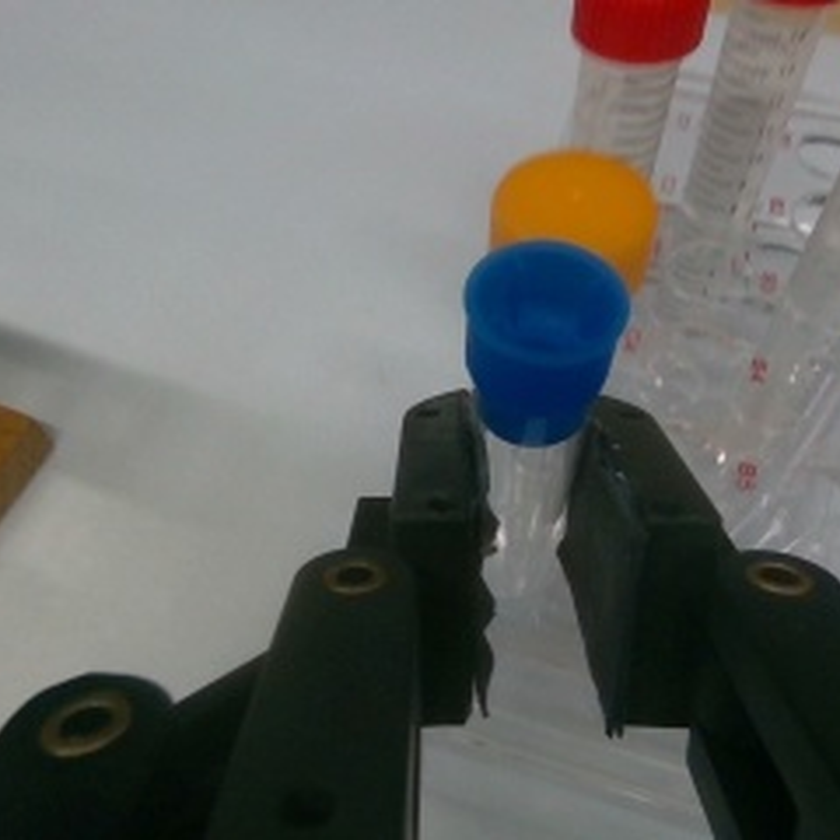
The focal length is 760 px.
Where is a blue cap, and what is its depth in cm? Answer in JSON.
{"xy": [544, 292], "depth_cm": 6.6}
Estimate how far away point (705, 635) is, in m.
0.08
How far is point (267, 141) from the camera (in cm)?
29.4
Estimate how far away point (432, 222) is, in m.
0.27
